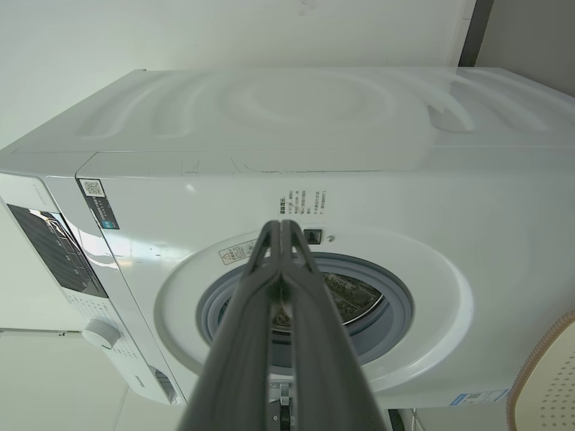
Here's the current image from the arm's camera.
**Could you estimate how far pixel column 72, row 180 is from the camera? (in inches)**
approx. 11.2in

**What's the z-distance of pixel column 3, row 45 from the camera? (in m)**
approx. 0.703m

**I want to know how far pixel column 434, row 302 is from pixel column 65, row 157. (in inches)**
approx. 20.7in

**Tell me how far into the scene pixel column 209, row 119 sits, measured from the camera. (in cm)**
approx. 40.1cm

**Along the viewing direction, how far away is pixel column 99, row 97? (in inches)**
approx. 18.6in

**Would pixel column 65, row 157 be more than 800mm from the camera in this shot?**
no

